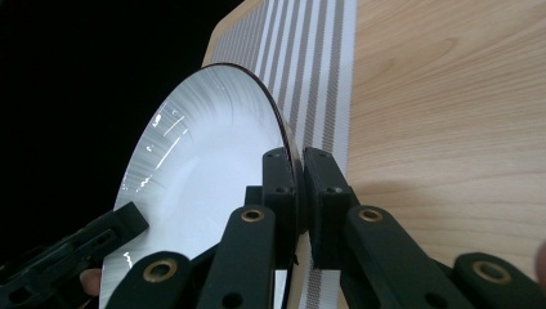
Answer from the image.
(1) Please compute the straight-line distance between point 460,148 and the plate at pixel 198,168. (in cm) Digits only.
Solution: 16.0
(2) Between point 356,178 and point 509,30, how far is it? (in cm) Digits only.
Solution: 12.7
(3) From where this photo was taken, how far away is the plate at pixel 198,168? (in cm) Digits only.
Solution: 18.6
